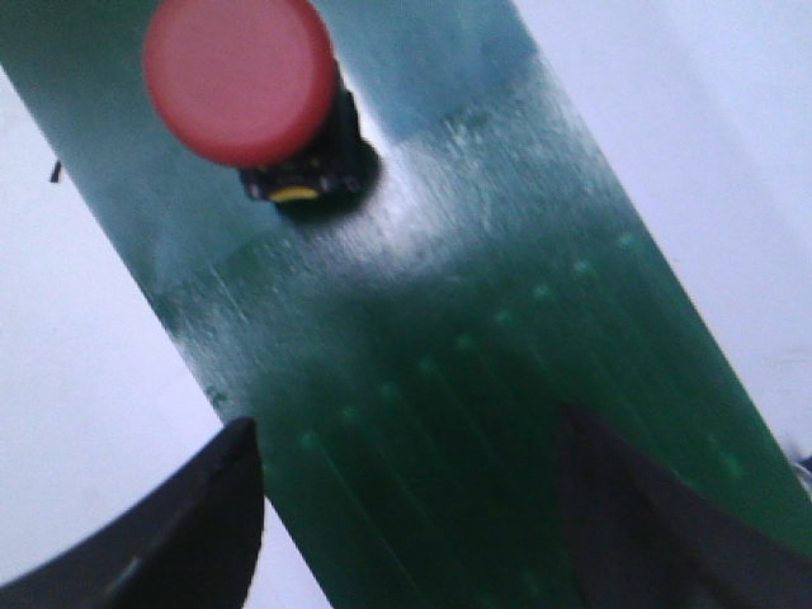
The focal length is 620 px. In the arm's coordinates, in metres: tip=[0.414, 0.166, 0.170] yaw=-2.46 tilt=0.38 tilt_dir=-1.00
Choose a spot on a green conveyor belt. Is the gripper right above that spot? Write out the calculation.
Green conveyor belt: at (404, 335)
Where the gripper would land: (404, 396)
Error right in the picture ≈ 0.001 m
Error up in the picture ≈ 0.019 m
Picture right, in the arm's axes = (cos(yaw), sin(yaw)) = (cos(-2.46), sin(-2.46)) = (-0.777, -0.630)
Picture up, in the arm's axes = (-sin(yaw), cos(yaw)) = (0.630, -0.777)
Move = error right × picture right + error up × picture up = 0.001 × (-0.777, -0.630) + 0.019 × (0.630, -0.777) = (0.011, -0.015) m
Target = tip + move = (0.414, 0.166) + (0.011, -0.015) = (0.425, 0.151) m
Distance to move = √(0.011² + (-0.015)²) = 0.019 m
Lined up (within 0.02 m)? 0.019 < 0.02, so yes
